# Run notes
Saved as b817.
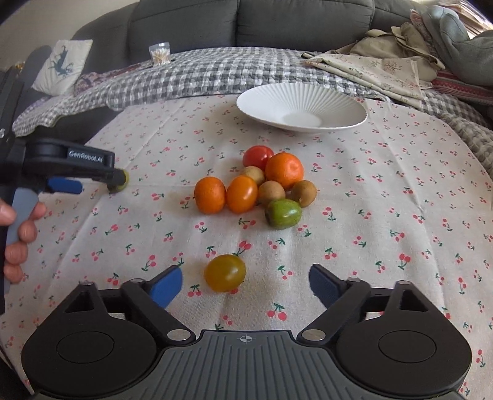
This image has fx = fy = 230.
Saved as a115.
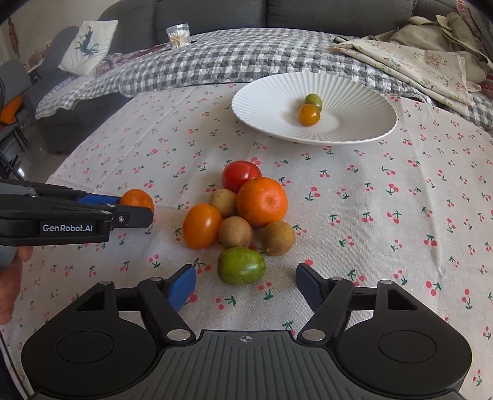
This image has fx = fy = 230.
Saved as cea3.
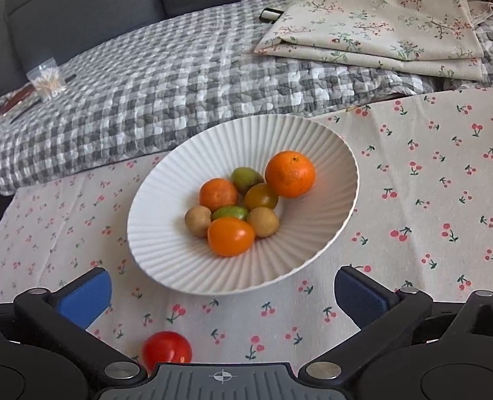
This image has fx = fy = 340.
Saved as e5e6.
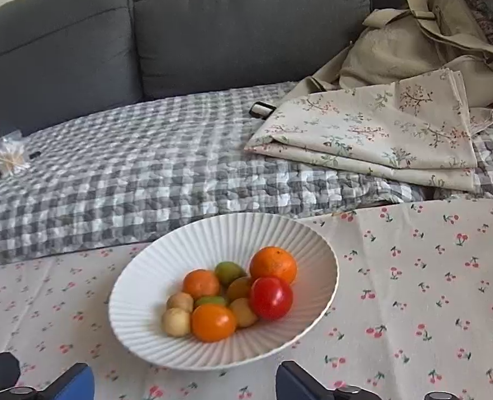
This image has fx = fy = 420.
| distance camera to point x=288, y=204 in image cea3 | 313 millimetres |
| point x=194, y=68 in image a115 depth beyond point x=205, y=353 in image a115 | 378 millimetres |
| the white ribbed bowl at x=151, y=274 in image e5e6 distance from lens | 417 millimetres |
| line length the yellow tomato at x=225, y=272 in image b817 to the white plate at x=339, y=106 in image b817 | 354 millimetres |
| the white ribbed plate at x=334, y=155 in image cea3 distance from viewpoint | 304 millimetres |
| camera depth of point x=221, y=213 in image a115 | 193 millimetres |
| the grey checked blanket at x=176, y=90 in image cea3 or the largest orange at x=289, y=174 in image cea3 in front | The largest orange |
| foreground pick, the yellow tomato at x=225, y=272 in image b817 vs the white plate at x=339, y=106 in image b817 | The yellow tomato |
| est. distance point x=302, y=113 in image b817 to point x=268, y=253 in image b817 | 296 millimetres |
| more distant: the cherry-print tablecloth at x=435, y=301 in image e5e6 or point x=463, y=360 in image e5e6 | The cherry-print tablecloth at x=435, y=301 in image e5e6 |
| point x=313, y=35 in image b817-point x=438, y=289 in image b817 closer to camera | Point x=438, y=289 in image b817 |
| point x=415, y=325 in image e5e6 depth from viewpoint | 332 millimetres |
